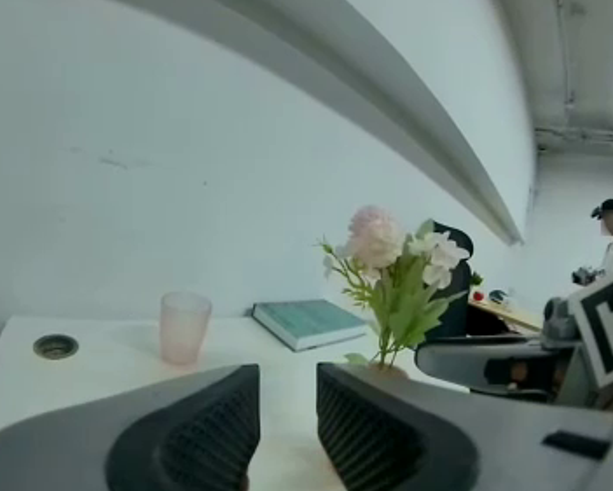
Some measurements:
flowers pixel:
<395, 264>
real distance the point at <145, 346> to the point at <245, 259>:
0.28 m
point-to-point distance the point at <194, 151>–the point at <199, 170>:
0.04 m
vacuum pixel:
not in frame
